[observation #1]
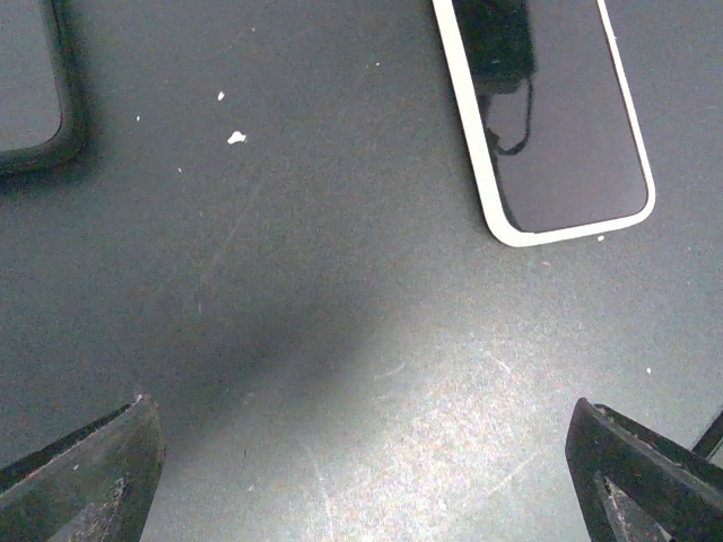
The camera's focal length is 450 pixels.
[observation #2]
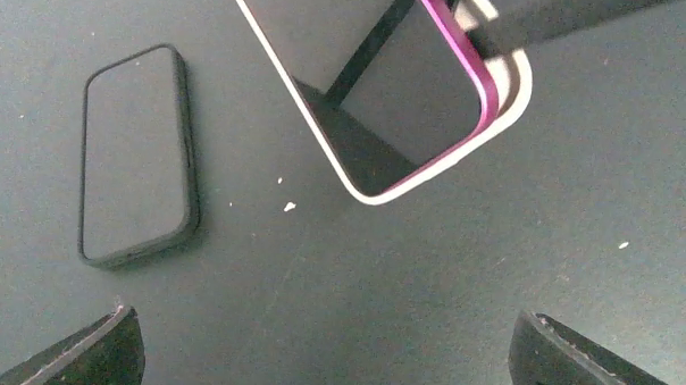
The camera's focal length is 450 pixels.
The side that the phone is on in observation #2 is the left.
